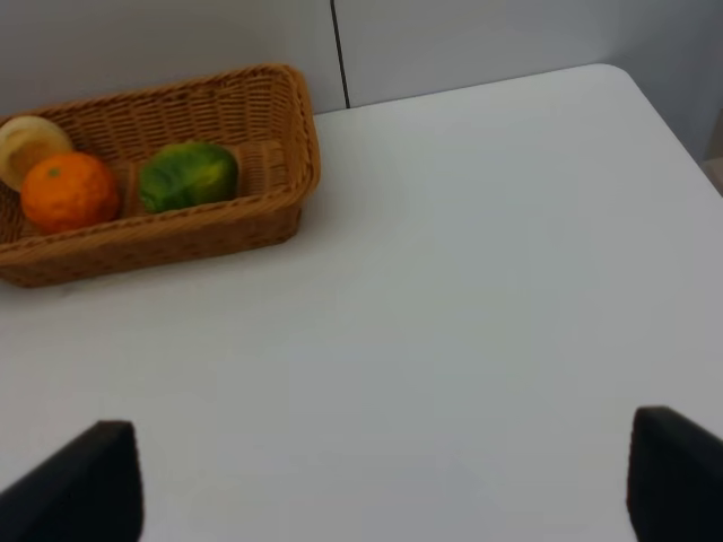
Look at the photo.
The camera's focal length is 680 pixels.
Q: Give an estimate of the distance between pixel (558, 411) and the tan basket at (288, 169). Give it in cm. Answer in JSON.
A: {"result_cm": 31.4}
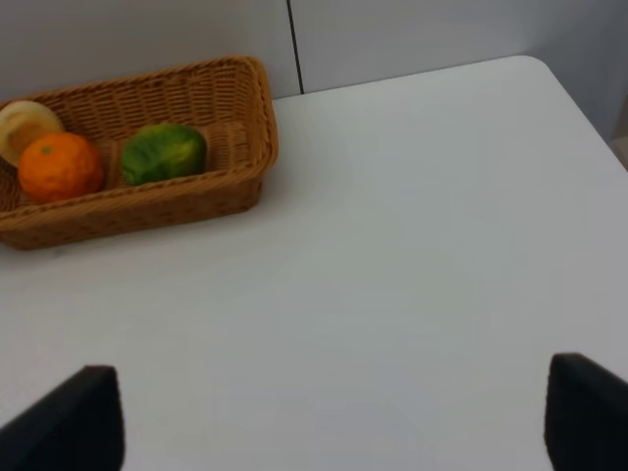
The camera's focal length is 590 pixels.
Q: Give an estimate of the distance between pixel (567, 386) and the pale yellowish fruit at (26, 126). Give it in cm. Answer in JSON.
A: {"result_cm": 57.8}
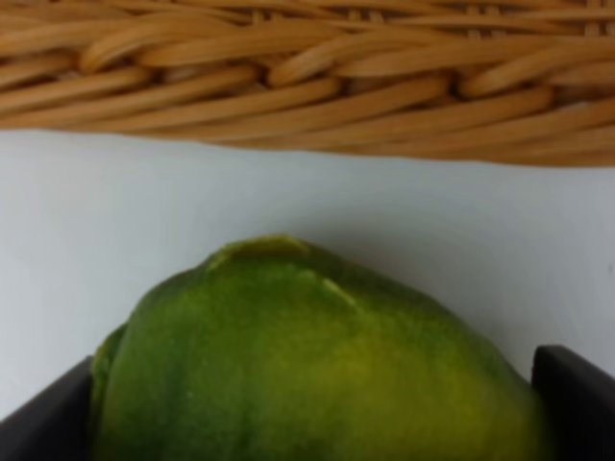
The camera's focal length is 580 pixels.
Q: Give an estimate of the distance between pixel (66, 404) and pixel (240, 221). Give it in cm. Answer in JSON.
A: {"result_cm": 6.5}
